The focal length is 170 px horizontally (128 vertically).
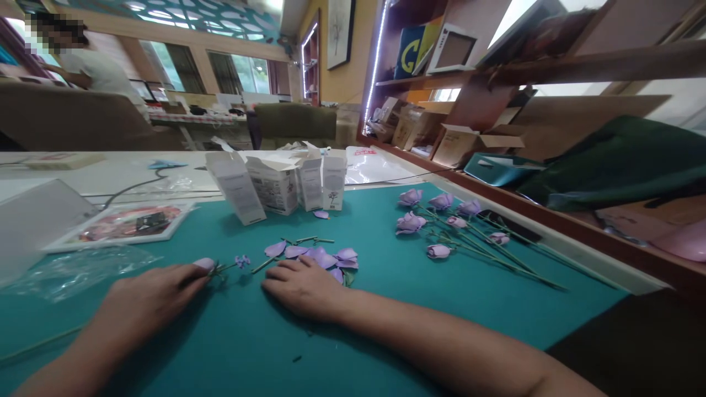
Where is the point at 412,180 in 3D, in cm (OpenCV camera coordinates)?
(28.6, -11.7, 82.4)

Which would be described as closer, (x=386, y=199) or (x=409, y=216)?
(x=409, y=216)

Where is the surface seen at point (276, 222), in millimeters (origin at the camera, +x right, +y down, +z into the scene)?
(-204, 83, 469)

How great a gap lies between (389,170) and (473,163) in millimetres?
375

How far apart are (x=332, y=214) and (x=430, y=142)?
87.3 centimetres

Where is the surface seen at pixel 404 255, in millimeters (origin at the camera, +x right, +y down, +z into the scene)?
(119, 169, 392)

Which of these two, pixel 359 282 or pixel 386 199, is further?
pixel 386 199

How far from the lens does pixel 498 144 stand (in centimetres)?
66.2

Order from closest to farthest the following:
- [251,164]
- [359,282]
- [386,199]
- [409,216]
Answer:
[359,282] < [251,164] < [409,216] < [386,199]

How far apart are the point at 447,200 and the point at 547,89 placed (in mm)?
2752

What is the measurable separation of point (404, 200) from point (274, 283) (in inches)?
17.01

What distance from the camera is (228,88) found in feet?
17.429

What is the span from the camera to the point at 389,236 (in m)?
0.447

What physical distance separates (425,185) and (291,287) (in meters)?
0.778

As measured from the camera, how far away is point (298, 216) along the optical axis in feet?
1.639

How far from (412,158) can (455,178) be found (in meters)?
0.308

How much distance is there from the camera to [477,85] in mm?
601

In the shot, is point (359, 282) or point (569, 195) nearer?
point (359, 282)

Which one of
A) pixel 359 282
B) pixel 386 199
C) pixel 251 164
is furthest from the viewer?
pixel 386 199

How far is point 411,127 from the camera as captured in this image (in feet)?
3.076

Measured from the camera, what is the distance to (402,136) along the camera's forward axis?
100.8cm

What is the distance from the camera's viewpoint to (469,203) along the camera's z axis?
0.539m

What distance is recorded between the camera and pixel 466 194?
0.666 meters
